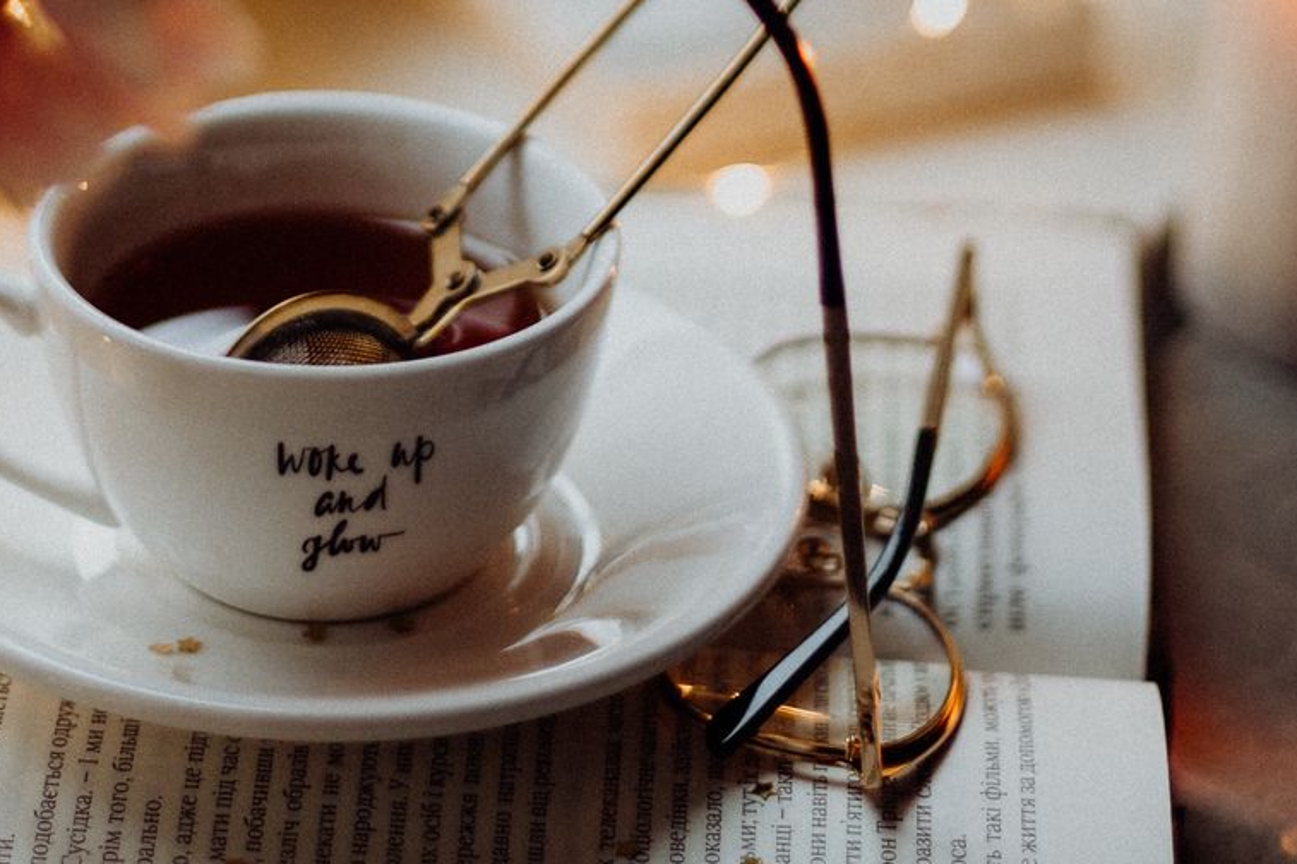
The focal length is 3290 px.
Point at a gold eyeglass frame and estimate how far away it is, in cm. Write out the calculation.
Position in the image: (908, 597)
Edge pixels: (821, 760), (970, 246)
Span in pixels = √((970 − 821)² + (760 − 246)²) = 535 px
Real span ≈ 8.5 cm
Depth = focal length × real span ÷ span in pixels = 3290 × 8.5 ÷ 535 = 52.3 cm
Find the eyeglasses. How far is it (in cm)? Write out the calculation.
Position in the image: (816, 564)
Edge pixels: (795, 756), (970, 247)
Span in pixels = √((970 − 795)² + (756 − 247)²) = 538 px
Real span ≈ 8.8 cm
Depth = focal length × real span ÷ span in pixels = 3290 × 8.8 ÷ 538 = 53.8 cm
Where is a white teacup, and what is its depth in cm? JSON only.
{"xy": [283, 429], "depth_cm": 46.7}
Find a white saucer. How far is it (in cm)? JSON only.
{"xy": [422, 671], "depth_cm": 49.0}
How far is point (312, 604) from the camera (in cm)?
49.5
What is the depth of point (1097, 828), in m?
0.488
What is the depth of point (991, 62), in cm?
69.5
